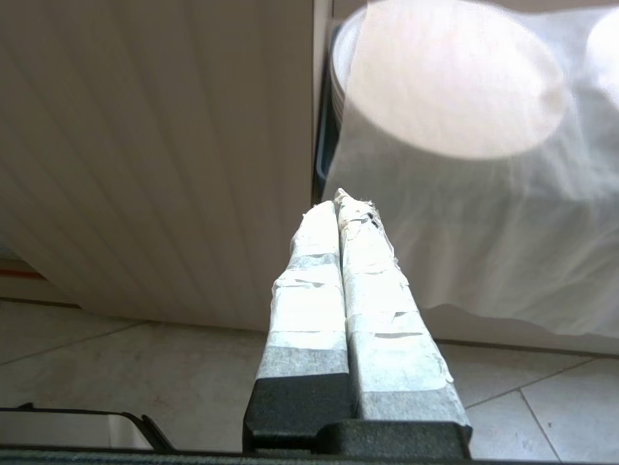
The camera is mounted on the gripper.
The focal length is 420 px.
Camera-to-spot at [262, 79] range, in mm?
Measured from the camera, the spot at [262, 79] is 261 mm away.
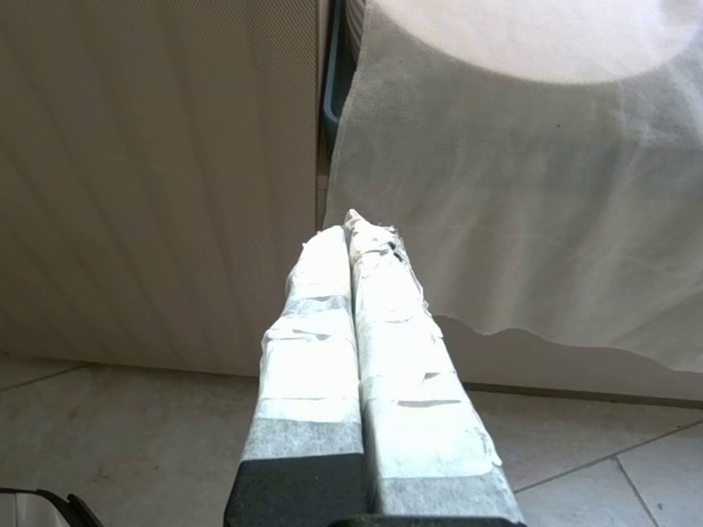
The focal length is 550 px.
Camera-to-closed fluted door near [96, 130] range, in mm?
Measured from the camera, the closed fluted door near [96, 130] is 310 mm away.
